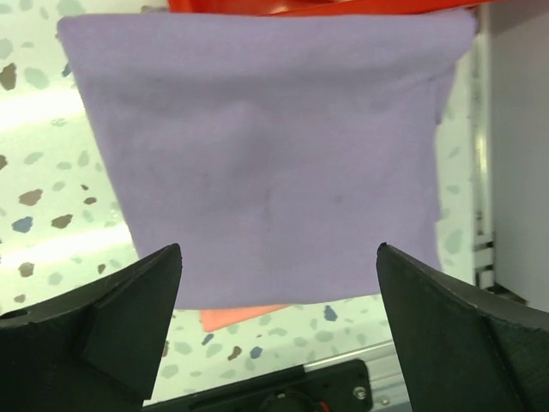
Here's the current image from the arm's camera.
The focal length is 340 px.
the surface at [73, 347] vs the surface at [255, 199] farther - The surface at [255, 199].
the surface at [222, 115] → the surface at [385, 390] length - 35.2 centimetres.
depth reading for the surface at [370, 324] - 36.8 centimetres.
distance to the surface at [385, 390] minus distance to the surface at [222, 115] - 14.4 centimetres.
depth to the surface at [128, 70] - 19.9 centimetres.
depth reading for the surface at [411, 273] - 11.0 centimetres.
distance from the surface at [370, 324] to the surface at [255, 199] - 20.1 centimetres.
